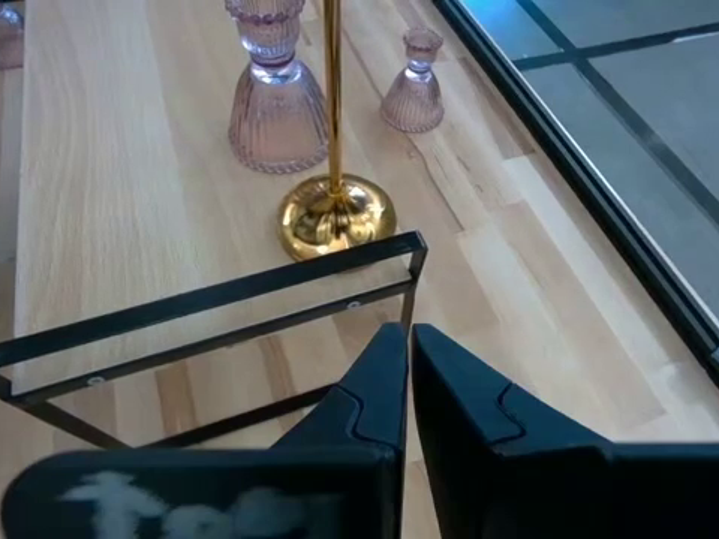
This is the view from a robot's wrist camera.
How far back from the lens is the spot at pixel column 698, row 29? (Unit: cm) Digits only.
219.8

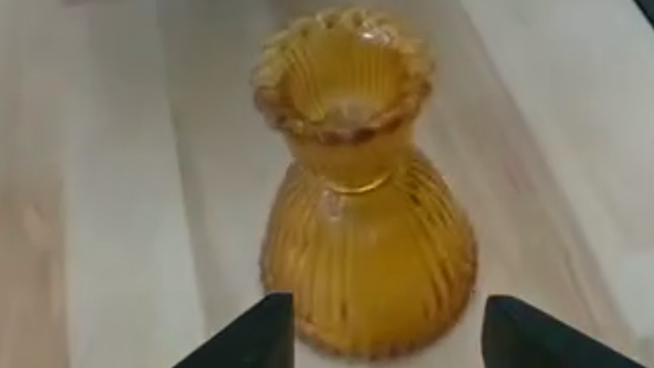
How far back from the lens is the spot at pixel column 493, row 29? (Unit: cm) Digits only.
27.3

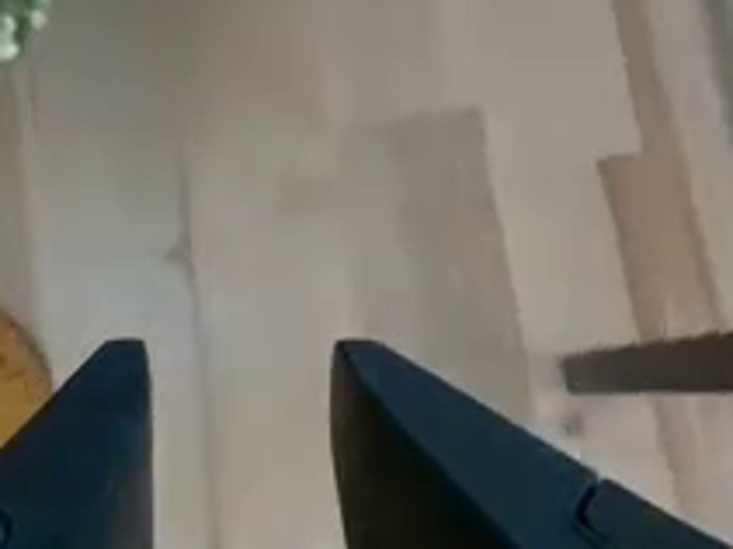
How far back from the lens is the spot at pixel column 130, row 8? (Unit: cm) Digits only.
33.3

